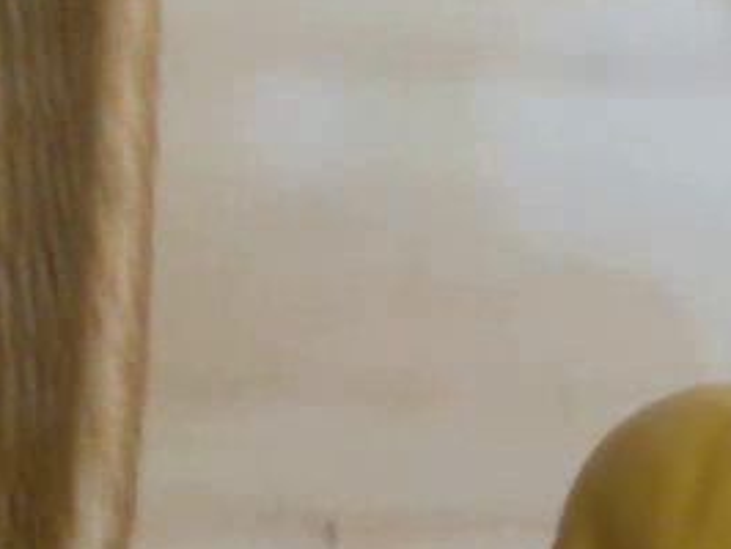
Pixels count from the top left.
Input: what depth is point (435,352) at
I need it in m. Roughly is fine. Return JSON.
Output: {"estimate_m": 0.30}
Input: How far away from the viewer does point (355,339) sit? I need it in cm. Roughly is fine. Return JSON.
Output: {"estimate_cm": 30}
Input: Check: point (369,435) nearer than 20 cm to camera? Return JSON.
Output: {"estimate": false}
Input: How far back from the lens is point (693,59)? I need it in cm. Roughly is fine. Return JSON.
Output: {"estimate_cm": 33}
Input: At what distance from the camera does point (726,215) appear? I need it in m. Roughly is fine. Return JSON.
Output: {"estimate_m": 0.31}
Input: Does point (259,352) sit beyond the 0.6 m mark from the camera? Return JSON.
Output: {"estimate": false}
